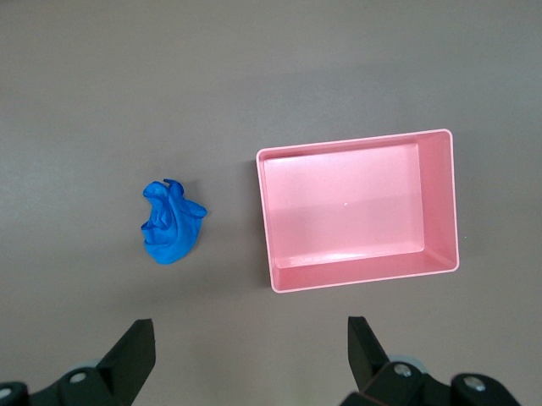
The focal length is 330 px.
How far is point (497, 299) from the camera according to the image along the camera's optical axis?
0.660 m

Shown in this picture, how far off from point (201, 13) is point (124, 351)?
0.621 meters

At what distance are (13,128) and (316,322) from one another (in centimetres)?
68.7

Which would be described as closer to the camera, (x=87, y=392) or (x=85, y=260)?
(x=87, y=392)

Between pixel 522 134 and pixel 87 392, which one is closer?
pixel 87 392

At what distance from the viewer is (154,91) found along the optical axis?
60.3 centimetres

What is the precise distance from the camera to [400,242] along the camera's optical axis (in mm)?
640

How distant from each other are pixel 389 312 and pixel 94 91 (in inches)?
27.93

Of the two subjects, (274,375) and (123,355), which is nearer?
(123,355)

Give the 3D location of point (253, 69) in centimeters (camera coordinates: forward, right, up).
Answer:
(60.2, -3.6, 24.8)

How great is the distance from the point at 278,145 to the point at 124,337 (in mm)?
520

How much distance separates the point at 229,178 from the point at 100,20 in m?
0.367

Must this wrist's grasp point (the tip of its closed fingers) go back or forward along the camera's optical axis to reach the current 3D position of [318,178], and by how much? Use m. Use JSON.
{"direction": "forward", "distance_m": 0.459}

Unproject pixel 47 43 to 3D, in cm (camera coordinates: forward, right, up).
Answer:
(58.9, -40.9, 29.2)

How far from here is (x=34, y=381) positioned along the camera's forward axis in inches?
25.93

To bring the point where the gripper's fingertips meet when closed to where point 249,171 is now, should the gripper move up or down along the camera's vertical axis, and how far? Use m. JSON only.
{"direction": "up", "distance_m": 0.123}

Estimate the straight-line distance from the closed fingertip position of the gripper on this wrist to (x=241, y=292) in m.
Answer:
0.500

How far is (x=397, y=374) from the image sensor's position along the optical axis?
0.102m

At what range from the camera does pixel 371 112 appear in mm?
614

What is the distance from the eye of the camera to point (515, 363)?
0.676 meters

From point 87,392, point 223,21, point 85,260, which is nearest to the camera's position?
point 87,392

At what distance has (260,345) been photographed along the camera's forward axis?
66.1cm

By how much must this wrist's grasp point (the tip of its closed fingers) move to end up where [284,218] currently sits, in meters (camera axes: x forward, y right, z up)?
(0.467, 0.032, 0.032)

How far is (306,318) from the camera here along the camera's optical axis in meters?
0.656

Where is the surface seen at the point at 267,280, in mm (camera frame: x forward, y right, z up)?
(646, -12, -150)

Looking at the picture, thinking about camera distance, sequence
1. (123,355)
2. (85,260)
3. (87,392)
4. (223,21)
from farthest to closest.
(85,260)
(223,21)
(123,355)
(87,392)

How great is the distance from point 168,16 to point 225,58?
126mm
